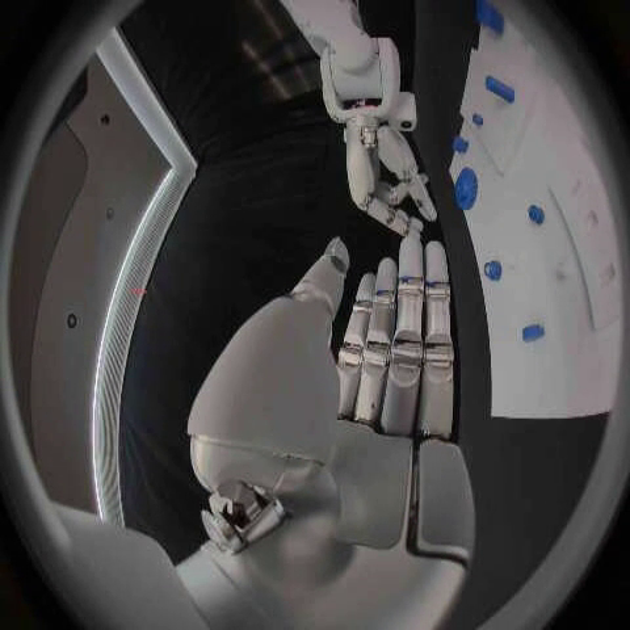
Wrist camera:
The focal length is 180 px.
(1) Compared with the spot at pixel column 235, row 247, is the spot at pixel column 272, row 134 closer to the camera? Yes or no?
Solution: no
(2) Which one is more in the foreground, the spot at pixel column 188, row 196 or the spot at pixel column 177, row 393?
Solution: the spot at pixel column 177, row 393
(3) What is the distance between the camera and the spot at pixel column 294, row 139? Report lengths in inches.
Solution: about 42.1 inches
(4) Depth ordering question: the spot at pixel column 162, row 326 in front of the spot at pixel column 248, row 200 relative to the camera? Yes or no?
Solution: yes
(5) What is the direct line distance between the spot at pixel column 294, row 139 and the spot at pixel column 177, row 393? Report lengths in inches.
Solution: about 58.4 inches
